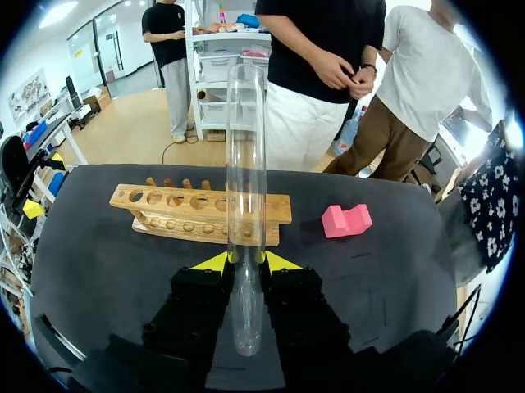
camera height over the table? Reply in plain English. The camera is at 248 mm.
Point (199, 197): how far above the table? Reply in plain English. It's 79 mm up.
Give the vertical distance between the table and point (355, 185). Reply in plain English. It's 0 mm up.
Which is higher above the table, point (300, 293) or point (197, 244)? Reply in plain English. Point (300, 293) is higher.
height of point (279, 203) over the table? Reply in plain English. Its height is 85 mm.
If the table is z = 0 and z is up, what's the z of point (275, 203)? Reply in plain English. Its height is 85 mm.
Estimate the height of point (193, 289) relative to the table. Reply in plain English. It's 166 mm up.
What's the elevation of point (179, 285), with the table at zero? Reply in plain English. It's 167 mm up.
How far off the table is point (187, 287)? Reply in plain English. It's 167 mm up.
